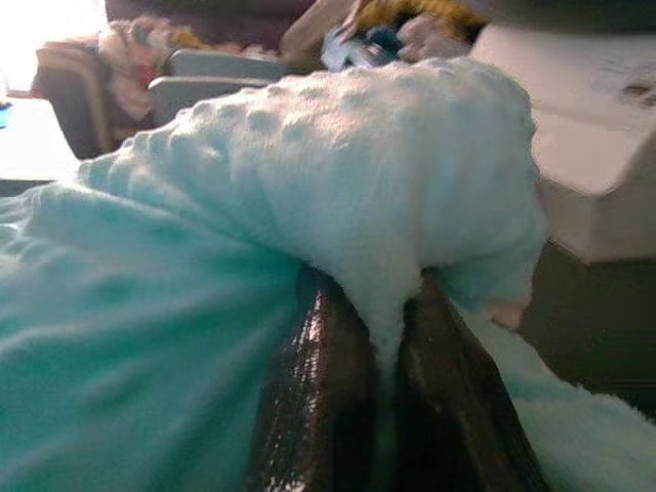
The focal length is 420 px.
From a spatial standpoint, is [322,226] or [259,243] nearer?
[322,226]

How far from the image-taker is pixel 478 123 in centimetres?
10.3

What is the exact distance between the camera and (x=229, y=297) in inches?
3.67

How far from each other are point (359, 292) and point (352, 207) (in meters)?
0.01

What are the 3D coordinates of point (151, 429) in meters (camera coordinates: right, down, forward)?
(-0.032, 0.035, 0.075)

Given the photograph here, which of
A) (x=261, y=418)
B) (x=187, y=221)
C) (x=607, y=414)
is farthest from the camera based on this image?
(x=187, y=221)

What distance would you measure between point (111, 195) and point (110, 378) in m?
0.06

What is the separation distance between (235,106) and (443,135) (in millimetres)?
60

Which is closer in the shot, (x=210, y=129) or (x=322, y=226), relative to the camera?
(x=322, y=226)

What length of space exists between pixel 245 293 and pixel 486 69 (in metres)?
0.10

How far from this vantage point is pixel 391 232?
70 mm

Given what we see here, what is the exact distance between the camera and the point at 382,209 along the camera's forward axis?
0.07 metres

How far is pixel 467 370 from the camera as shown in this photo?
62mm

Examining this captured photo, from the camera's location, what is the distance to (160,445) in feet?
0.24

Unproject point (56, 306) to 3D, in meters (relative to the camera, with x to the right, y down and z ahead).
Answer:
(-0.059, 0.015, 0.091)

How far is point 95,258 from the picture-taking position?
0.10m

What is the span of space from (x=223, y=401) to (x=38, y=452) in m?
0.03

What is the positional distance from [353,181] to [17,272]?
0.286 ft

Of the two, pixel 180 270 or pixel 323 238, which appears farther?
pixel 180 270

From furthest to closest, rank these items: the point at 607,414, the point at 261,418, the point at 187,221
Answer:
1. the point at 187,221
2. the point at 607,414
3. the point at 261,418

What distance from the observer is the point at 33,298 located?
9.4 centimetres

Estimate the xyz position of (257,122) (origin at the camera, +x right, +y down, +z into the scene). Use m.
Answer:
(-0.017, -0.029, 0.104)

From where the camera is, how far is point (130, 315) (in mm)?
89
